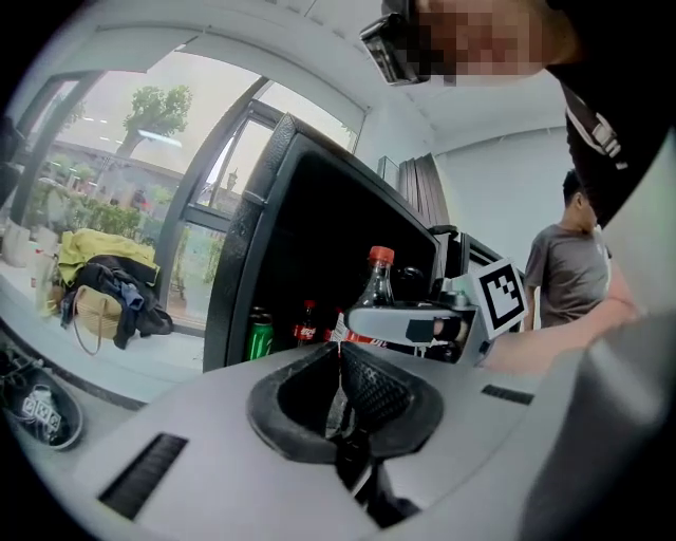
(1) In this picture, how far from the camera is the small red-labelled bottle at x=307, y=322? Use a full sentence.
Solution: The range from the camera to the small red-labelled bottle at x=307, y=322 is 365 millimeters.
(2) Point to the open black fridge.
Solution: x=265, y=244
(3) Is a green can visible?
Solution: yes
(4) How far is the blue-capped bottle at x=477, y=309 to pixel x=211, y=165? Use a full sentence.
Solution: I don't see the blue-capped bottle anywhere in the frame.
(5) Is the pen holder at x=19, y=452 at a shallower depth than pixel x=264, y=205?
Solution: I can't spot any pen holder.
